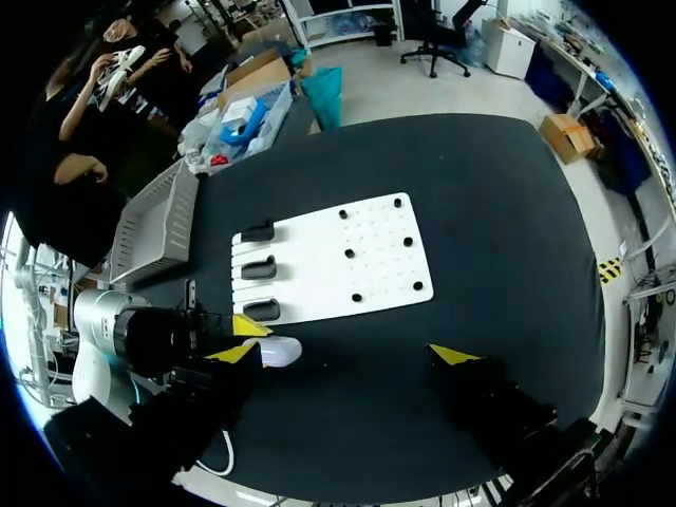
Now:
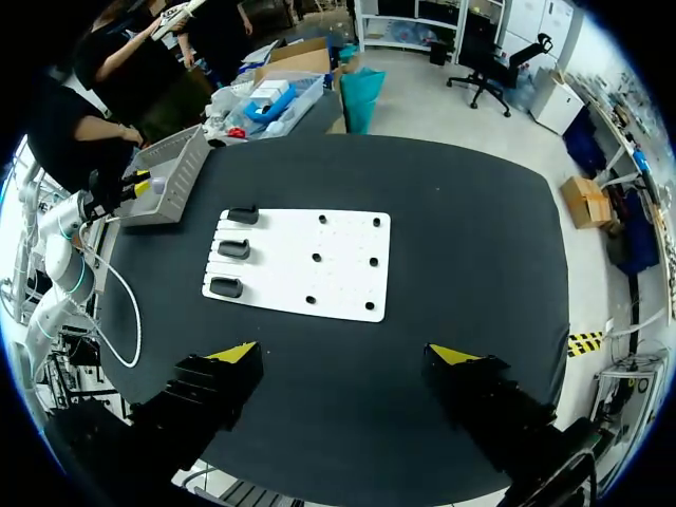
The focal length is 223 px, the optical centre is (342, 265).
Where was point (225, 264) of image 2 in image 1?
[253, 289]
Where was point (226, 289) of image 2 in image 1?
[263, 314]
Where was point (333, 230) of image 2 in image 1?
[357, 223]
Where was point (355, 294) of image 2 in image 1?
[399, 278]
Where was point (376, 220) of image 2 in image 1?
[396, 200]
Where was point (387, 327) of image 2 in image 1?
[440, 303]
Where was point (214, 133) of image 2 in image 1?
[196, 168]
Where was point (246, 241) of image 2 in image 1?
[271, 257]
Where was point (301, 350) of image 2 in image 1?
[361, 351]
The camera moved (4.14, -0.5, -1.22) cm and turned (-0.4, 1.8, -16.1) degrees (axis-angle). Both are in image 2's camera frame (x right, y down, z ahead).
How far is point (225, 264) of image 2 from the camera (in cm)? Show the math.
Match in image 1: (253, 289)
Lens distortion: too large to triangulate
Depth: about 33.5 cm
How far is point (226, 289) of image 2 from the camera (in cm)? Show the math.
Match in image 1: (263, 314)
Lens distortion: too large to triangulate
Depth: about 28.9 cm
